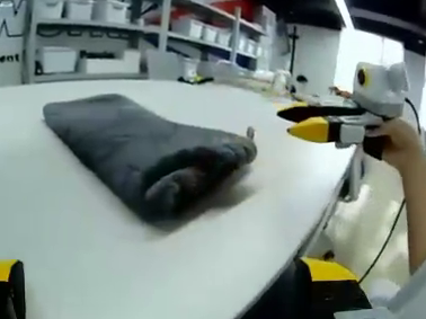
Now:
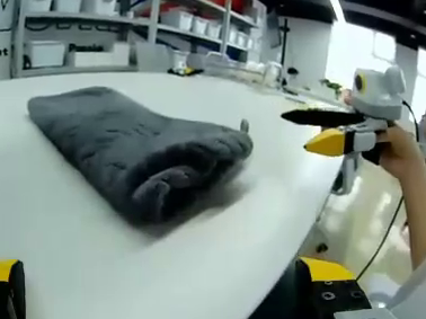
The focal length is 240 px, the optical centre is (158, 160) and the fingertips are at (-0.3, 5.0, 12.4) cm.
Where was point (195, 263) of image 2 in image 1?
[200, 257]
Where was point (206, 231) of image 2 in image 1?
[212, 230]
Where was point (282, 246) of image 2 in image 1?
[282, 244]
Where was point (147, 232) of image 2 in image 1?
[155, 231]
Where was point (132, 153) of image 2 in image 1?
[144, 156]
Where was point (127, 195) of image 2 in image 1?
[140, 195]
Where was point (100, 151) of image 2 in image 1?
[114, 154]
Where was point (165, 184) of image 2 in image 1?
[174, 184]
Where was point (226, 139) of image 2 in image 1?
[232, 145]
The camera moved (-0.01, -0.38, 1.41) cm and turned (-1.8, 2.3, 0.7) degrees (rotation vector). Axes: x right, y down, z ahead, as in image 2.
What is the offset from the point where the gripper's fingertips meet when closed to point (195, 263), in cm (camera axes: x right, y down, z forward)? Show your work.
Match in image 1: (200, 257)
Lens distortion: small
With the camera's turn undone = (200, 257) rotated by (1.8, -2.3, -0.7) degrees = (191, 247)
Parallax in y = 247 - 263 = -16 px
Pixels from centre = 247 - 160 = 87 px
Depth = (focal length * move down - pixels from centre * move ahead) / parallax = (240 * (-0.38) - 87 * 1.41) / (-16) = (-91.2 - 122.67) / (-16) = -213.87 / (-16) = 13.4 cm
Right of the camera ≈ 2.2 cm
Down from the camera ≈ 6.2 cm
From the fingertips = (right, down, depth) - fingertips = (2.2, 6.2, 13.4) - (-0.3, 5.0, 12.4) = (2.5, 1.2, 1.0) cm
Between the fingers? maybe
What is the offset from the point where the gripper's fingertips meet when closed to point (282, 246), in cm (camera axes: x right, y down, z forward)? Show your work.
Match in image 1: (282, 244)
Lens distortion: noticeable, but triangulation still works here
With the camera's turn undone = (282, 244) rotated by (1.8, -2.3, -0.7) degrees = (270, 233)
Parallax in y = 233 - 246 = -13 px
Pixels from centre = 233 - 160 = 73 px
Depth = (focal length * move down - pixels from centre * move ahead) / parallax = (240 * (-0.38) - 73 * 1.41) / (-13) = (-91.2 - 102.93) / (-13) = -194.13 / (-13) = 14.9 cm
Right of the camera ≈ 9.0 cm
Down from the camera ≈ 6.2 cm
From the fingertips = (right, down, depth) - fingertips = (9.0, 6.2, 14.9) - (-0.3, 5.0, 12.4) = (9.3, 1.2, 2.5) cm
Between the fingers? no
